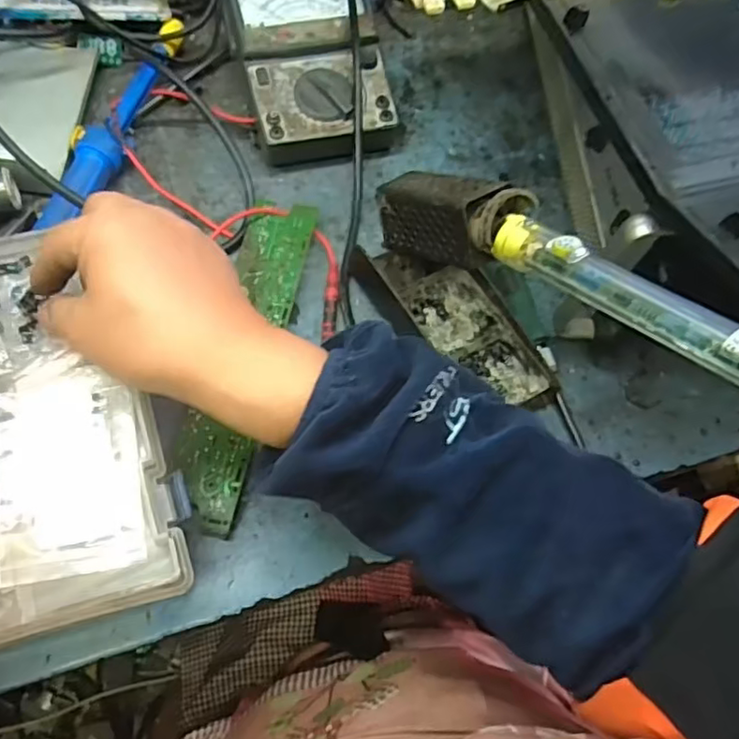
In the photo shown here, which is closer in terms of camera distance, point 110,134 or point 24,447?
point 24,447

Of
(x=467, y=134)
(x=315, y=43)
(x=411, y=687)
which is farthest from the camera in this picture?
(x=467, y=134)

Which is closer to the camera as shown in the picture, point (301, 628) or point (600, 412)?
point (600, 412)

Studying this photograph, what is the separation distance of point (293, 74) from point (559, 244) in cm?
29.2

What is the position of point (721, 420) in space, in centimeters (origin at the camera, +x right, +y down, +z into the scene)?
(24.6, 3.7, 46.6)

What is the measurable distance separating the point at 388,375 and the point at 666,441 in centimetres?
25.9

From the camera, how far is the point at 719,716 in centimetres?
24.5

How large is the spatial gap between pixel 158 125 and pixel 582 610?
1.583 ft

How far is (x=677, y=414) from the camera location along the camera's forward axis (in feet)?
1.514

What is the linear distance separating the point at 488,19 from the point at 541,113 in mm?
133

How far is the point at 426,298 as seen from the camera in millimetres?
467

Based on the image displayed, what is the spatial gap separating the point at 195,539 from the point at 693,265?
1.035 feet

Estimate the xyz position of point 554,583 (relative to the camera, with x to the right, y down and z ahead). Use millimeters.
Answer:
(81, 96, 281)

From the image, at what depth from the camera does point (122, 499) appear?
1.021ft

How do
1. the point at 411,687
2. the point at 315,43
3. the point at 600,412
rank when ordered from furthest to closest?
the point at 315,43, the point at 600,412, the point at 411,687

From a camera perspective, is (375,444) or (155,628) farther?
(155,628)

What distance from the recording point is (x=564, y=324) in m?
0.450

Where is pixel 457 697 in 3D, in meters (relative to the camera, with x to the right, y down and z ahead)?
(0.048, 0.181, 0.338)

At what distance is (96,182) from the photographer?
468 mm

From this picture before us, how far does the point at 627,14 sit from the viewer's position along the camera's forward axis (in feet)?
1.361

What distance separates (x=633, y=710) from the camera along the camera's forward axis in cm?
26.5

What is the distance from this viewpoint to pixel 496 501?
0.938 ft
